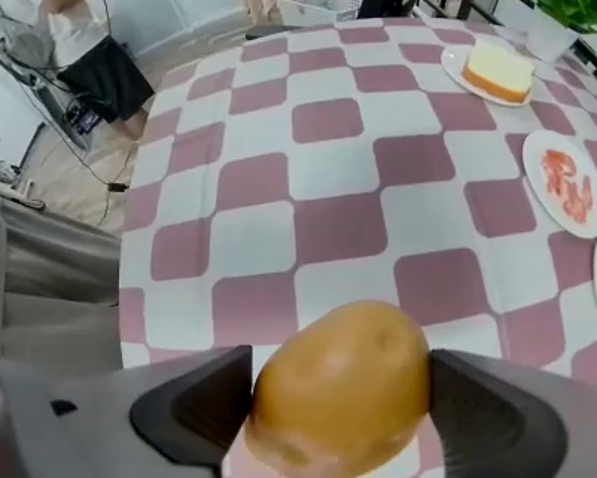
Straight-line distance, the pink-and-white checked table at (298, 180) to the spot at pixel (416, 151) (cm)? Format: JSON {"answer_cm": 13.5}
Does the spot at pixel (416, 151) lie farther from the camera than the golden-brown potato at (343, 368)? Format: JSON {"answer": true}
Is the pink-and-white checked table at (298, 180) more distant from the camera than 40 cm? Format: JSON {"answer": false}
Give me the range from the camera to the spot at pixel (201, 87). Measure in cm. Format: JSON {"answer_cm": 33.3}
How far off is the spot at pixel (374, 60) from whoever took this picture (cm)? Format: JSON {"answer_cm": 27.3}
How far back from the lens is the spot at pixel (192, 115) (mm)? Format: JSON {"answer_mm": 312}
